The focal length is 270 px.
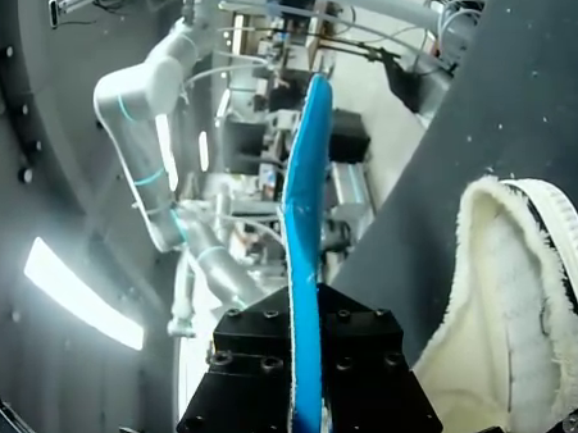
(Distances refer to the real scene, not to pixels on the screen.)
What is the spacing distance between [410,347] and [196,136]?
5.79 m

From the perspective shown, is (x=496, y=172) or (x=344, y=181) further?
(x=344, y=181)

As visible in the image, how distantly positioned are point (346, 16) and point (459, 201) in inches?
118.18

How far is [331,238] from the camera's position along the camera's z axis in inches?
95.01

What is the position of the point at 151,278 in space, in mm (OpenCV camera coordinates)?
(-2916, 1359, 5138)

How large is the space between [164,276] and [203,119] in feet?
11.42

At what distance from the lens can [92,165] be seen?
113.76 inches

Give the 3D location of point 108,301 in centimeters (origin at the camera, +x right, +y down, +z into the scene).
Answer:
(-283.2, 138.1, 339.9)

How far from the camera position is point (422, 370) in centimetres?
11.1

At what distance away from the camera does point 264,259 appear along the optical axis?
13.805ft

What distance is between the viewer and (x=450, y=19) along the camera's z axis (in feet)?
1.92

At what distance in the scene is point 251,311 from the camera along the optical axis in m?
0.10

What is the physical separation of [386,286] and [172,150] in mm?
5609

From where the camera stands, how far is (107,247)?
3333 mm

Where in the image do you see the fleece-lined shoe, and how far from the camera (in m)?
(517, 324), 0.120 m

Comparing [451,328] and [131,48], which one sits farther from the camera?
[131,48]

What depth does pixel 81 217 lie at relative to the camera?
2657 millimetres

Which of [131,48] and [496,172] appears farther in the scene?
[131,48]
